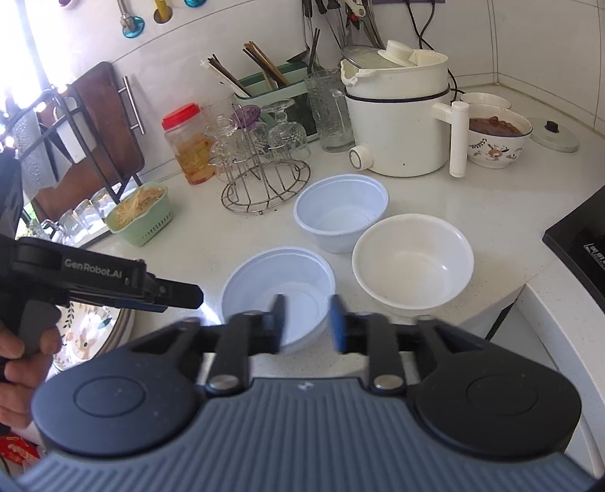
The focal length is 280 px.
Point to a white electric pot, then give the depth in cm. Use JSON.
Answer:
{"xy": [400, 121], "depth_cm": 35.2}

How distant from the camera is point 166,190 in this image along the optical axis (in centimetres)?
47.1

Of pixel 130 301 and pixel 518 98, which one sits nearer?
pixel 130 301

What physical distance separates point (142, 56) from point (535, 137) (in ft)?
2.880

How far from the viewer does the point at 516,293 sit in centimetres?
24.1

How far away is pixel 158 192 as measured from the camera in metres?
0.448

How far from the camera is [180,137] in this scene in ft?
1.741

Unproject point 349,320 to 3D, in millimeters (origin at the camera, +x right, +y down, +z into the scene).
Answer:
(15, 31, 96)

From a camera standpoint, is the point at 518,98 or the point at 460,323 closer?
the point at 460,323

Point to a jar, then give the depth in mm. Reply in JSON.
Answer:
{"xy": [187, 144], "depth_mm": 545}

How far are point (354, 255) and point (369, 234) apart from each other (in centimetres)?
3.3

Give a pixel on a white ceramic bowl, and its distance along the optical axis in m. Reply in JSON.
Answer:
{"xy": [411, 261], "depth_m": 0.297}

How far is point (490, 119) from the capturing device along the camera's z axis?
1.349 ft

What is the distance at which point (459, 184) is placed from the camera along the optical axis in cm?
37.7

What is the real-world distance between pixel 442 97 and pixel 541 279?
0.274 m

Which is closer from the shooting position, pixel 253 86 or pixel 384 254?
pixel 384 254

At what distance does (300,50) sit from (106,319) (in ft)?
2.160

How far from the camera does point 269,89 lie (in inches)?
21.51

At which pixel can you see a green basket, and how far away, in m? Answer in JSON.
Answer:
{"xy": [142, 214], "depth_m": 0.430}

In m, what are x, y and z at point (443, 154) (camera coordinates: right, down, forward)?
(0.221, -0.125, 0.402)

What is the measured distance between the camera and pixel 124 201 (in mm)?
504
